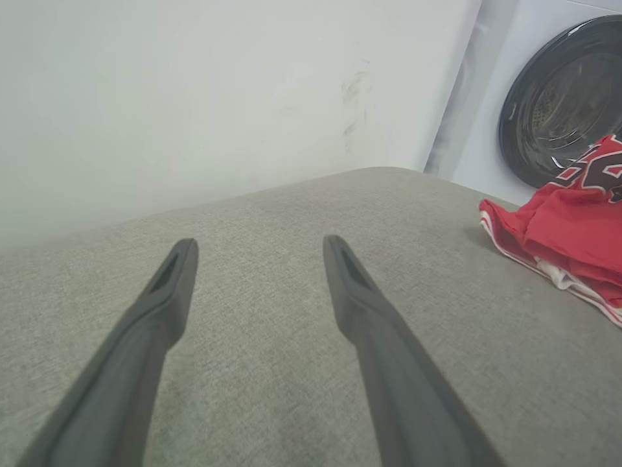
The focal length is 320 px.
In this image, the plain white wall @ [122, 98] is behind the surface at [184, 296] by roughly 29.2 cm.
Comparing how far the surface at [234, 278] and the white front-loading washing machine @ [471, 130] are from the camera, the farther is the white front-loading washing machine @ [471, 130].
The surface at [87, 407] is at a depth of 5.3 cm.
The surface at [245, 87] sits 50.5 cm from the camera.
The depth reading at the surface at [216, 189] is 54.9 cm.
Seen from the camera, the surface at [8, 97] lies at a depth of 29.3 cm.
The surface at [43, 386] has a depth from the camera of 13.3 cm.
